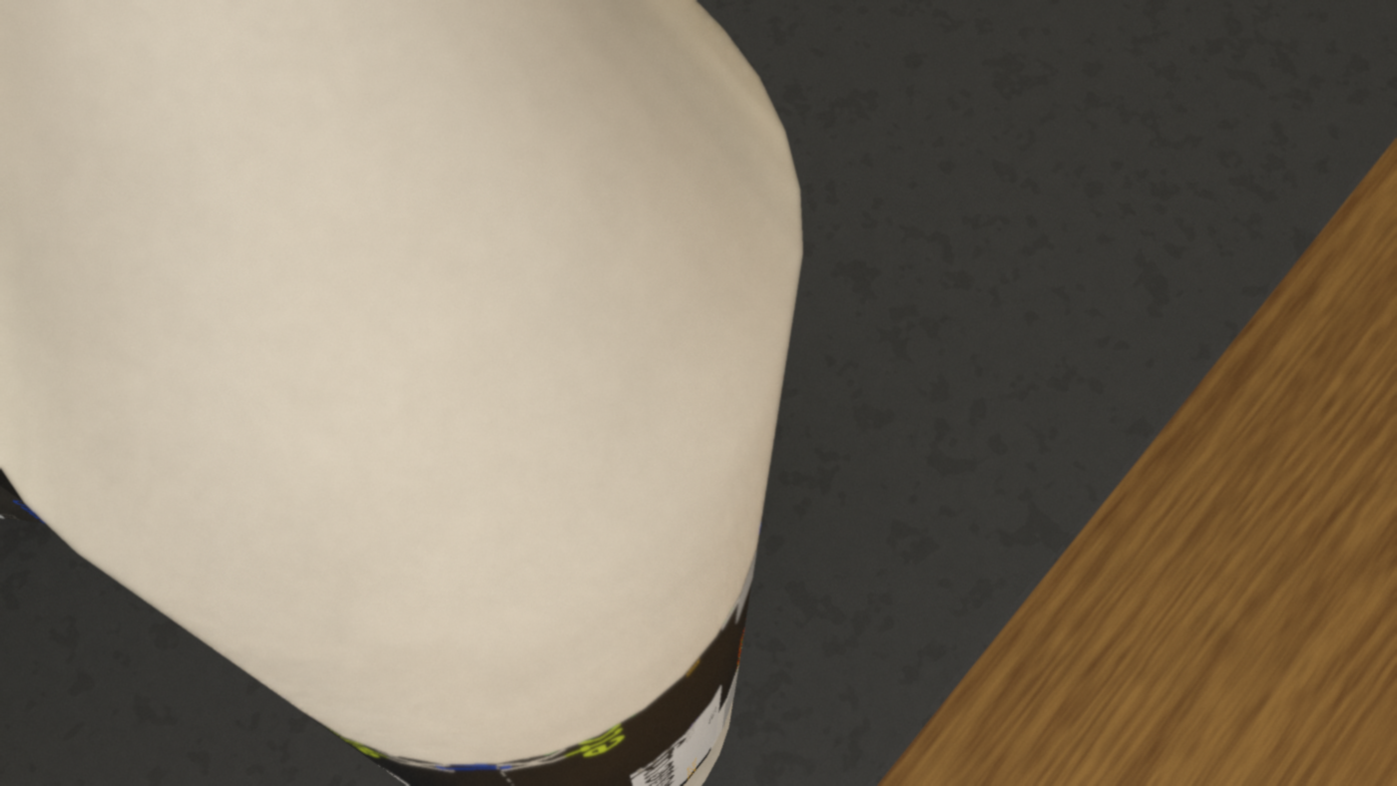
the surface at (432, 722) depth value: 160 millimetres
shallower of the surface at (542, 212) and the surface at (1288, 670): the surface at (542, 212)
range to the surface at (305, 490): 108 millimetres
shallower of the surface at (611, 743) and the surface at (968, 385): the surface at (611, 743)
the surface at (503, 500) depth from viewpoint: 113 millimetres
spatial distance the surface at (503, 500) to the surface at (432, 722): 58 millimetres
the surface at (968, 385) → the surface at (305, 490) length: 300 millimetres
